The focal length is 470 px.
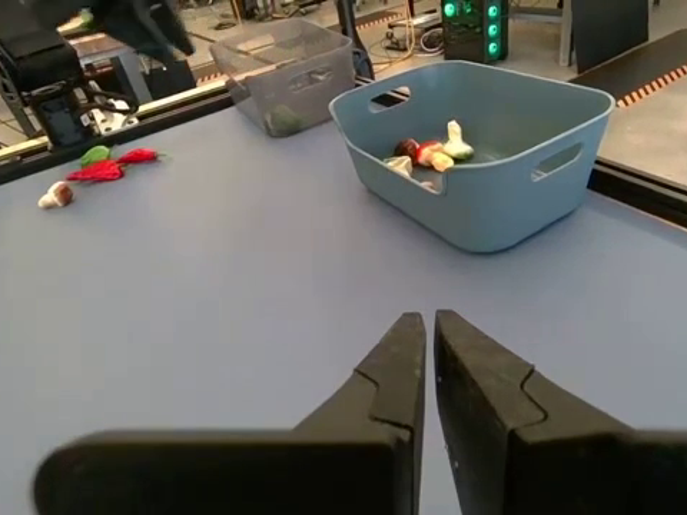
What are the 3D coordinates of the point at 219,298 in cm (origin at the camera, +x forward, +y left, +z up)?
(35.4, 9.2, -3.0)

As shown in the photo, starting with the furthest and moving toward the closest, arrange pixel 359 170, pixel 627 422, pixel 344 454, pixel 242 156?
pixel 242 156, pixel 359 170, pixel 627 422, pixel 344 454

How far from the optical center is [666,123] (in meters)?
2.435

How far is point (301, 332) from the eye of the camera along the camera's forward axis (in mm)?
308

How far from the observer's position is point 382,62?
14.051 feet

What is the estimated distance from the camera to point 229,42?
709 mm

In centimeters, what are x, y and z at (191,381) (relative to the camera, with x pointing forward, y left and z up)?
(29.3, 9.4, -7.7)

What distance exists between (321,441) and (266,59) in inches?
30.06

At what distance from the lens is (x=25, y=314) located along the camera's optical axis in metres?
0.388

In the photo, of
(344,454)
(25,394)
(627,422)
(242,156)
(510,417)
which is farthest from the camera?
(242,156)

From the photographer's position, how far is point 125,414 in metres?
0.283

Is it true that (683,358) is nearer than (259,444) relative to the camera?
No

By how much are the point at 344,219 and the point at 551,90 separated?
20.1 cm

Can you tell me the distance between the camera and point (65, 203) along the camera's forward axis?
1.777ft

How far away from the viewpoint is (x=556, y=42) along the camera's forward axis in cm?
369.9

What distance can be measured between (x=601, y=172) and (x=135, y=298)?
39.0 centimetres

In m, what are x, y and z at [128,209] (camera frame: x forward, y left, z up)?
(0.505, 0.226, 0.051)

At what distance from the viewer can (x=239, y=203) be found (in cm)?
46.7

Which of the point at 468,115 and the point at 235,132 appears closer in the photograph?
the point at 468,115

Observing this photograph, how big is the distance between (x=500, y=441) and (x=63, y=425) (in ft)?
0.989

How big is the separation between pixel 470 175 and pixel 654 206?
17.4cm

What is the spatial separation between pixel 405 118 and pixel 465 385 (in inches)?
16.19

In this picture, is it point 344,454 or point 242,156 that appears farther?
point 242,156
